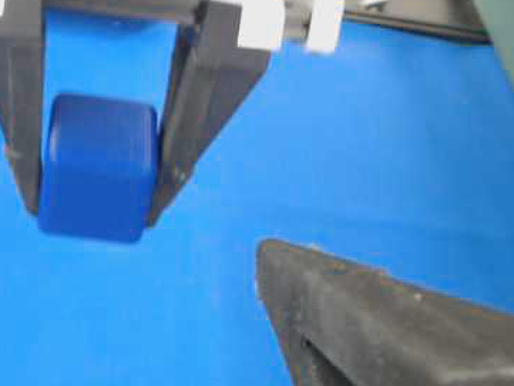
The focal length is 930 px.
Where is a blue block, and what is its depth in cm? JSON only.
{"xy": [96, 168], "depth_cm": 25.5}
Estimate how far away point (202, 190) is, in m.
0.587
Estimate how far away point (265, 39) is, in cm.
24.0
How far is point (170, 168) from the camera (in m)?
0.267
